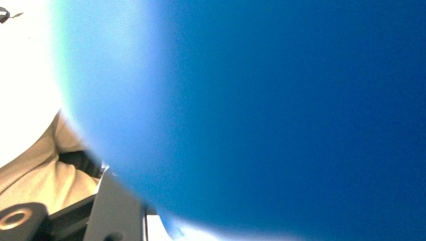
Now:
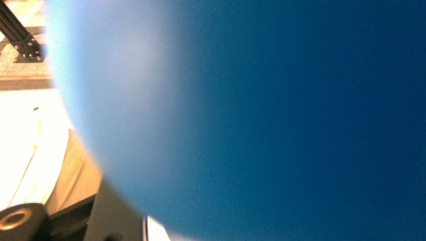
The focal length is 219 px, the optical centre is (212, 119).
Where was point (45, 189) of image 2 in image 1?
[56, 108]
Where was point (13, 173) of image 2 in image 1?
[30, 83]
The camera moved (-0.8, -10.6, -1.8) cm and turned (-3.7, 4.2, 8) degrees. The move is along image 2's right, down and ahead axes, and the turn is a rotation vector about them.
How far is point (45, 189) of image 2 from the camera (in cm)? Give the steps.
Match in image 1: (56, 108)
Lens distortion: small
Corrected for the turn = (56, 108) rotated by (3.7, -4.2, -8) degrees = (29, 117)
Disparity in y = 117 - 189 = -72 px
Pixels from centre = 117 - 119 = -2 px
Depth = (focal length · move down - pixels from centre · move ahead) / disparity = (219 · (-10.6) - (-2) · (-1.8)) / (-72) = (-2321.4 - 3.6) / (-72) = -2325 / (-72) = 32.3 cm
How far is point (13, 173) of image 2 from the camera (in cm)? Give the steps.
Match in image 1: (30, 83)
Lens distortion: small
Corrected for the turn = (30, 83) rotated by (3.7, -4.2, -8) degrees = (-6, 94)
Disparity in y = 94 - 173 = -79 px
Pixels from centre = 94 - 119 = -25 px
Depth = (focal length · move down - pixels from centre · move ahead) / disparity = (219 · (-10.6) - (-25) · (-1.8)) / (-79) = (-2321.4 - 45) / (-79) = -2366.4 / (-79) = 30.0 cm
